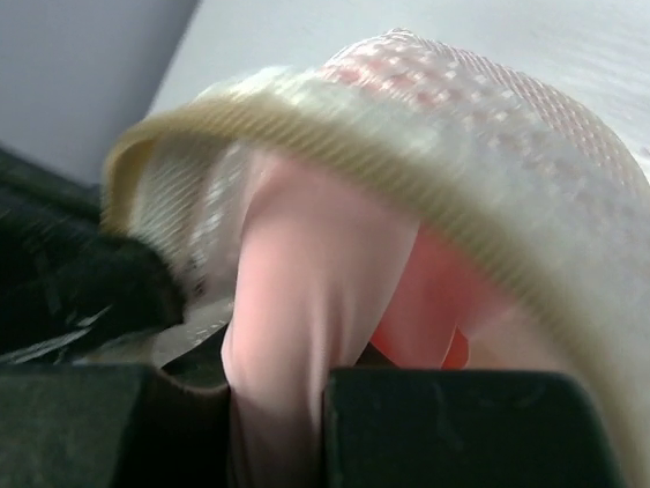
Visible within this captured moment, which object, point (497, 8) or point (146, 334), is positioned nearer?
point (146, 334)

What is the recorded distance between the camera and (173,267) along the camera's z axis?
0.226 ft

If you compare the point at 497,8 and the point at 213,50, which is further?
the point at 213,50

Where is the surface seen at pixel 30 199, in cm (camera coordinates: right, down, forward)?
(-4.2, -0.6, 6.4)

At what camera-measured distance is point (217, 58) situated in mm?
402

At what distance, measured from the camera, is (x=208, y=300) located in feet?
0.251

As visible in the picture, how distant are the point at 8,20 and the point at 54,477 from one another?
50.1 cm

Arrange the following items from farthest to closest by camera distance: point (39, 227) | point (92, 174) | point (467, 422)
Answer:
1. point (92, 174)
2. point (39, 227)
3. point (467, 422)

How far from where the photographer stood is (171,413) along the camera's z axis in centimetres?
3.7

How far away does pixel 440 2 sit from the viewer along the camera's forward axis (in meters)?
0.255

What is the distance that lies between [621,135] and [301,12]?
0.794 ft

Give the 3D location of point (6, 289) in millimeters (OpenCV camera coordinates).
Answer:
(-48, 7, 67)

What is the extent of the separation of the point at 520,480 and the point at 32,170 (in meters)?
0.075

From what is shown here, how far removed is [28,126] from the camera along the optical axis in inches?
17.77

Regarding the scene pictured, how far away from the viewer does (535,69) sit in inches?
8.42

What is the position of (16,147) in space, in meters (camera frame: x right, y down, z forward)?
(-0.320, -0.100, 0.456)

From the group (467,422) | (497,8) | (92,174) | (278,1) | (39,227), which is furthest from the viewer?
(92,174)

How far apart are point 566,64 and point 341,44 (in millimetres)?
148

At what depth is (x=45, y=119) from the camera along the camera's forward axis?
45.7 centimetres

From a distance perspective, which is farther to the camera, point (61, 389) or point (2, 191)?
point (2, 191)

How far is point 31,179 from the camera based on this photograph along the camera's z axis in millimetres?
67

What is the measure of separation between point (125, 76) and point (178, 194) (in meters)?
0.483

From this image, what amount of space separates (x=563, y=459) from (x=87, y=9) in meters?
0.520
